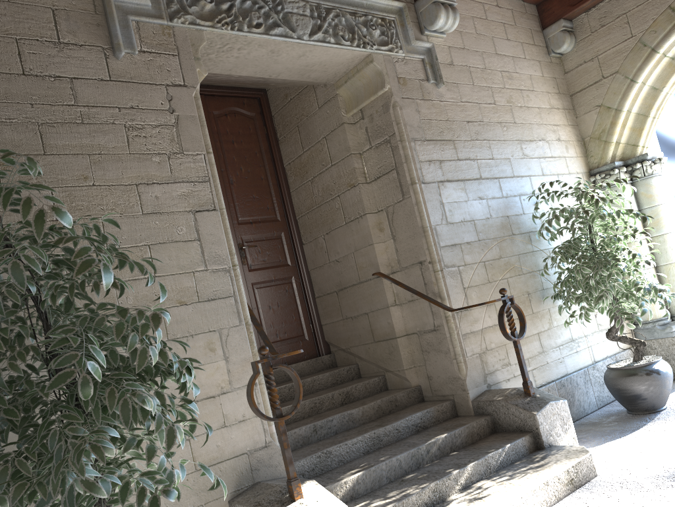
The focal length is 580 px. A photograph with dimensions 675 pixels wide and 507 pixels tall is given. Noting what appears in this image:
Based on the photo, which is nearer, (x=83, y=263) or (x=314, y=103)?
(x=83, y=263)

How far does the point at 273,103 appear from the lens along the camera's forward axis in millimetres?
4403

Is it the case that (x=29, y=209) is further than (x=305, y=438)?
No

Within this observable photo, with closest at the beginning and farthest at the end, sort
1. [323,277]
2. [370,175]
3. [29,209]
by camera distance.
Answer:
[29,209]
[370,175]
[323,277]

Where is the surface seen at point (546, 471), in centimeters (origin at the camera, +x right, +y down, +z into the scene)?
(97, 88, 270)

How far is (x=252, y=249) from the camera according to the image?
13.6ft

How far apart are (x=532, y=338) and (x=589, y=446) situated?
0.80 m

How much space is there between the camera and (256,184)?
14.0 ft

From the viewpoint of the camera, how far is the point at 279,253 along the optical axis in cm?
426

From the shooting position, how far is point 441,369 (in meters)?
3.54

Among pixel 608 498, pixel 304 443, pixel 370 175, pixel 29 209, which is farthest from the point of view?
pixel 370 175

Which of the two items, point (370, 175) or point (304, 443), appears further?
point (370, 175)

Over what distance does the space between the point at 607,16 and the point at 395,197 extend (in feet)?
7.94

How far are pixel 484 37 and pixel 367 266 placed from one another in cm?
193

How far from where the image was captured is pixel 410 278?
364 centimetres

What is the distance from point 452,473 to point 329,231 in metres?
1.94

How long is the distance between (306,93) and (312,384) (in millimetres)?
1997

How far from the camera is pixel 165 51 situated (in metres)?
2.70

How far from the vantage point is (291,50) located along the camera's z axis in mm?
3250

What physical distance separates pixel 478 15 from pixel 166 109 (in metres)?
2.68

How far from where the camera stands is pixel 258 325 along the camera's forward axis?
284cm

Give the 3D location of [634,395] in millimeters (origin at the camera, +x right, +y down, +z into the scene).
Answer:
(1856, 714, 3649)

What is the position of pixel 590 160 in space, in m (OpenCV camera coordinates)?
(2.05, -0.98, 4.73)
